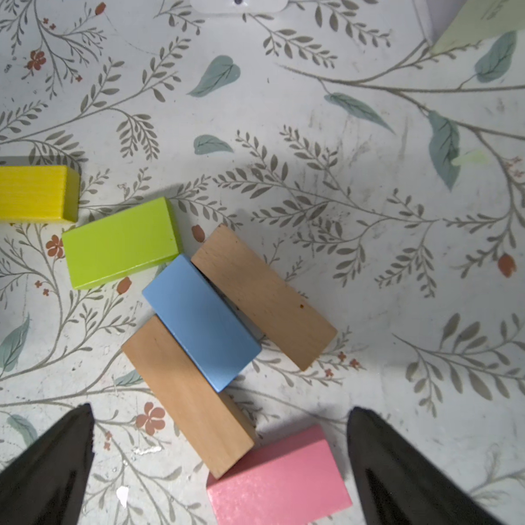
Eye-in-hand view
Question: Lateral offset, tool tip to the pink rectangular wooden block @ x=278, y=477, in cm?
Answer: Right: 2.4 cm

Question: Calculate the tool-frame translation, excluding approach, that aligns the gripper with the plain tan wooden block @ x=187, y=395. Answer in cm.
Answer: Left: 1.9 cm, down: 3.4 cm

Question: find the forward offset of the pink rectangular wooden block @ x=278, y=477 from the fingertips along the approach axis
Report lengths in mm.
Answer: About 17 mm

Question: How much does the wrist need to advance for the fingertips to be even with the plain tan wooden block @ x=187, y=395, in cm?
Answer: About 3.9 cm

